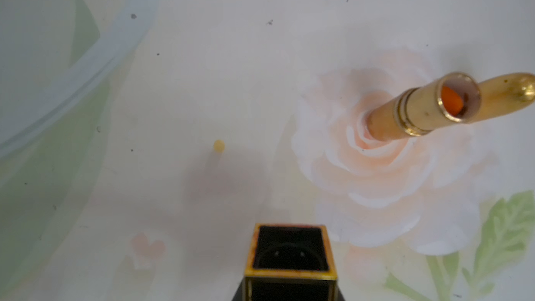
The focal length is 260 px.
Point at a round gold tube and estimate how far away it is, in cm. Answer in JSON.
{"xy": [424, 109], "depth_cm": 9.5}
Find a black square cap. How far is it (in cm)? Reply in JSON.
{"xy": [289, 260], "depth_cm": 7.0}
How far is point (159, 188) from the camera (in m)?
0.134
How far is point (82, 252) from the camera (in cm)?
12.8
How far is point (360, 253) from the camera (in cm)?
14.1
